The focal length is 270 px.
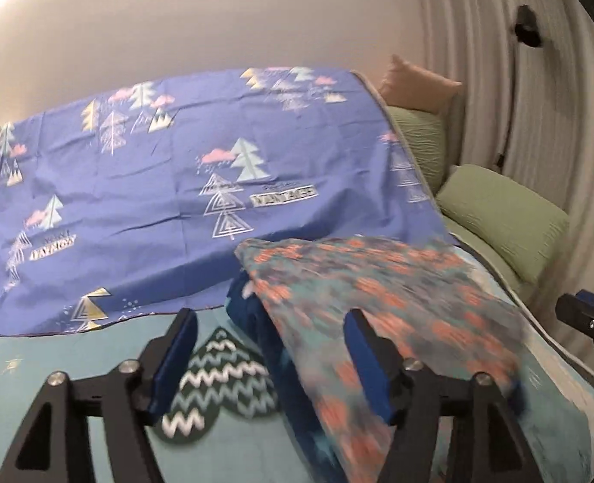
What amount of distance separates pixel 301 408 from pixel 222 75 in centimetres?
97.2

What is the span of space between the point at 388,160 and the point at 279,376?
30.24 inches

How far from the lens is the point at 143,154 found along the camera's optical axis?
60.5 centimetres

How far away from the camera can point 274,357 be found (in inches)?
8.67

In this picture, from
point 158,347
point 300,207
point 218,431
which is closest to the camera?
point 158,347

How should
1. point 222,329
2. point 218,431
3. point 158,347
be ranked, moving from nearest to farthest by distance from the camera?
point 158,347, point 218,431, point 222,329

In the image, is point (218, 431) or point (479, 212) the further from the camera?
point (479, 212)

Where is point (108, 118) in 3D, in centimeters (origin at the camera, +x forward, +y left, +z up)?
(62.1, 59.3, 40.4)

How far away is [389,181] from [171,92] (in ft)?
2.483

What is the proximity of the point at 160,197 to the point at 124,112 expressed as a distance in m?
0.413

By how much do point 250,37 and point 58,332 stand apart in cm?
107.5

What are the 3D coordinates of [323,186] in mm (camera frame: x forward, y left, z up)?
(675, -69, 142)

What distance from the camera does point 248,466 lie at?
6.27 inches

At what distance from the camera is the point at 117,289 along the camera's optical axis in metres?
0.378

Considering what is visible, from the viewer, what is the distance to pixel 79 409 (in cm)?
4.8

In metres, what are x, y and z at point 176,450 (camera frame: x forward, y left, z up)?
(0.160, 0.101, -0.186)

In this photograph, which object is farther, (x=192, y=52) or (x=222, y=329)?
(x=192, y=52)

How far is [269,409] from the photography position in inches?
8.40

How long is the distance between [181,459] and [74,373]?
0.582 feet

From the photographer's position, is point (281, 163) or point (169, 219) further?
point (281, 163)

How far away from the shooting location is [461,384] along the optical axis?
0.221 feet

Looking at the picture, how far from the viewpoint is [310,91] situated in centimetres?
83.2

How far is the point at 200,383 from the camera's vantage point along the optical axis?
0.230m
